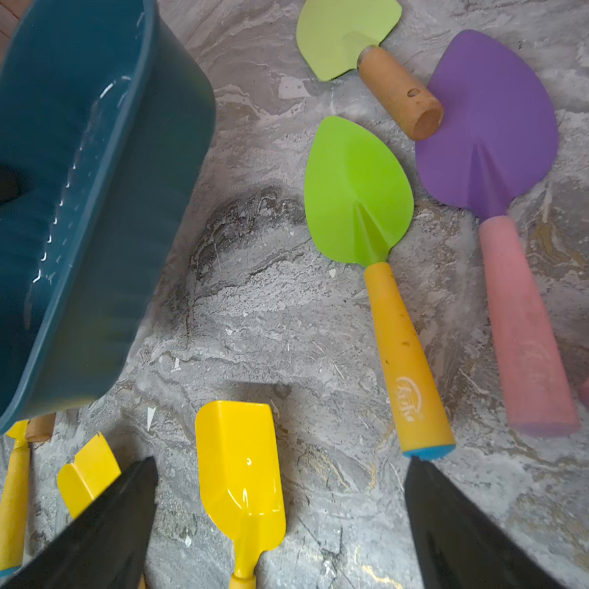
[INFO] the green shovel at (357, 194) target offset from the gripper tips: 5.0 centimeters right, 4.0 centimeters up and 17.6 centimeters forward.
